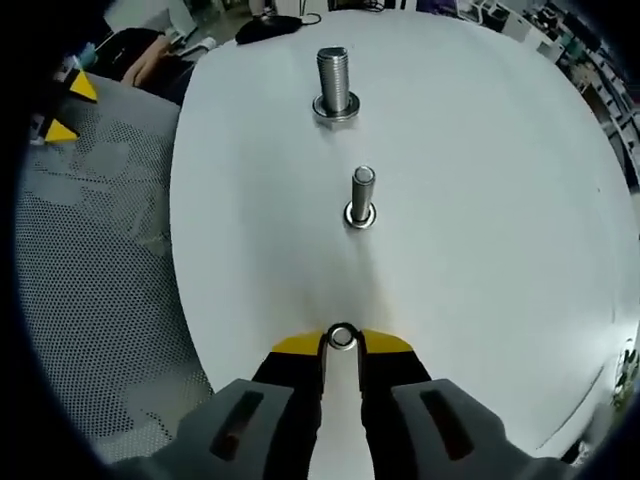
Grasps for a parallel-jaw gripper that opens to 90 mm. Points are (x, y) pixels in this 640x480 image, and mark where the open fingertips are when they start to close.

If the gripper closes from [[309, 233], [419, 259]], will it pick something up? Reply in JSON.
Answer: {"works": false, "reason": "misses"}

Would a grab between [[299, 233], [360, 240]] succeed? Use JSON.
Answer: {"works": false, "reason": "slips"}

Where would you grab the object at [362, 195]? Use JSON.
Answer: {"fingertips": [[331, 195], [390, 204]]}

